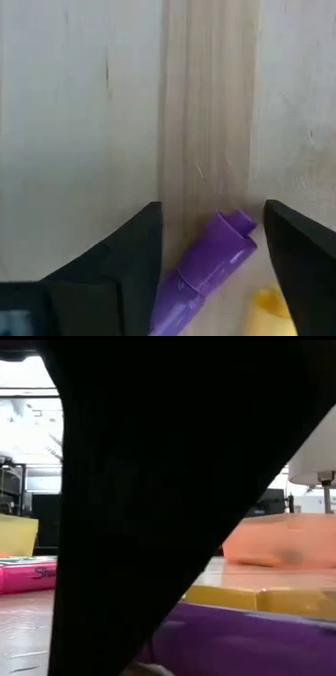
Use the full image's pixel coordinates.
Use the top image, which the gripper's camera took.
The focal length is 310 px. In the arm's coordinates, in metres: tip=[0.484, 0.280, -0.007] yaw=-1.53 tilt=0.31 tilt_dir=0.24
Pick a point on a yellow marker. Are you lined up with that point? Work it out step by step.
Yellow marker: at (272, 306)
Where the gripper would land: (220, 219)
Error right in the picture ≈ 0.018 m
Error up in the picture ≈ -0.030 m
Picture right, in the arm's axes = (cos(yaw), sin(yaw)) = (cos(-1.53), sin(-1.53)) = (0.041, -0.999)
Picture up, in the arm's axes = (-sin(yaw), cos(yaw)) = (0.999, 0.041)
Move = error right · picture right + error up · picture up = 0.018 · (0.041, -0.999) + (-0.030) · (0.999, 0.041) = (-0.029, -0.019) m
Target = tip + move = (0.484, 0.280) + (-0.029, -0.019) = (0.455, 0.261) m
Length of the move = √((-0.029)² + (-0.019)²) = 0.035 m
Lined up (within 0.02 m)? 0.035 ≥ 0.02, so no
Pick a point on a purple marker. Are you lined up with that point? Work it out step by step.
Purple marker: at (200, 270)
Where the gripper would land: (220, 219)
Error right in the picture ≈ -0.008 m
Error up in the picture ≈ -0.015 m
Picture right, in the arm's axes = (cos(yaw), sin(yaw)) = (cos(-1.53), sin(-1.53)) = (0.041, -0.999)
Picture up, in the arm's axes = (-sin(yaw), cos(yaw)) = (0.999, 0.041)
Move = error right · picture right + error up · picture up = -0.008 · (0.041, -0.999) + (-0.015) · (0.999, 0.041) = (-0.015, 0.007) m
Target = tip + move = (0.484, 0.280) + (-0.015, 0.007) = (0.469, 0.287) m
Length of the move = √((-0.015)² + 0.007²) = 0.017 m
Lined up (within 0.02 m)? 0.017 < 0.02, so yes
